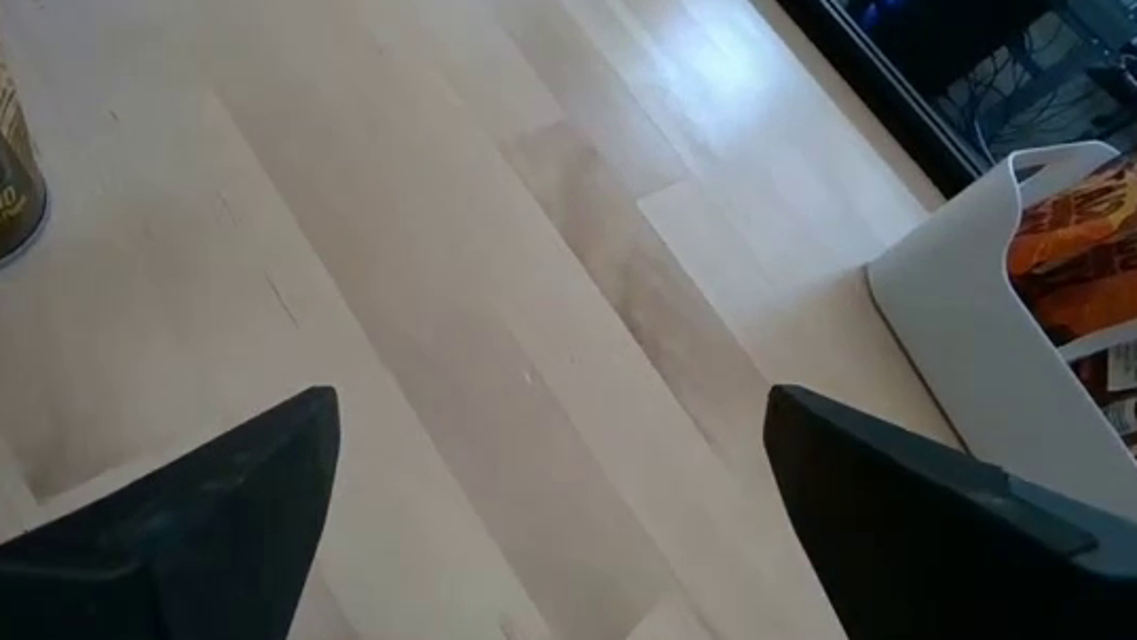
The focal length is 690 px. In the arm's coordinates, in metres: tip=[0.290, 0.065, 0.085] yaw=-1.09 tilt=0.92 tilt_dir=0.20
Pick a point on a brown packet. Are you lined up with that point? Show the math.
Brown packet: pixel (1089, 212)
Spot straight below the gripper: (404, 537)
Gap right in the image ≈ 0.286 m
Gap up in the image ≈ 0.148 m
Image right, in the arm's axes = (cos(yaw), sin(yaw)) = (cos(-1.09), sin(-1.09)) = (0.462, -0.887)
Image up, in the arm's axes = (-sin(yaw), cos(yaw)) = (0.887, 0.462)
Move = gap right * image right + gap up * image up = 0.286 * (0.462, -0.887) + 0.148 * (0.887, 0.462) = (0.263, -0.185) m
Goal = tip + move = (0.290, 0.065) + (0.263, -0.185) = (0.553, -0.120) m
Distance to move = sqrt(0.263^2 + (-0.185)^2) = 0.322 m
Lined up (within 0.02 m)? 0.322 >= 0.02, so no
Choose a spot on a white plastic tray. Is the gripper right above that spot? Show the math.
White plastic tray: pixel (1019, 408)
Spot straight below the gripper: (404, 537)
Gap right in the image ≈ 0.267 m
Gap up in the image ≈ 0.069 m
Image right, in the arm's axes = (cos(yaw), sin(yaw)) = (cos(-1.09), sin(-1.09)) = (0.462, -0.887)
Image up, in the arm's axes = (-sin(yaw), cos(yaw)) = (0.887, 0.462)
Move = gap right * image right + gap up * image up = 0.267 * (0.462, -0.887) + 0.069 * (0.887, 0.462) = (0.185, -0.205) m
Goal = tip + move = (0.290, 0.065) + (0.185, -0.205) = (0.475, -0.140) m
Distance to move = sqrt(0.185^2 + (-0.205)^2) = 0.276 m
Lined up (within 0.02 m)? 0.276 >= 0.02, so no
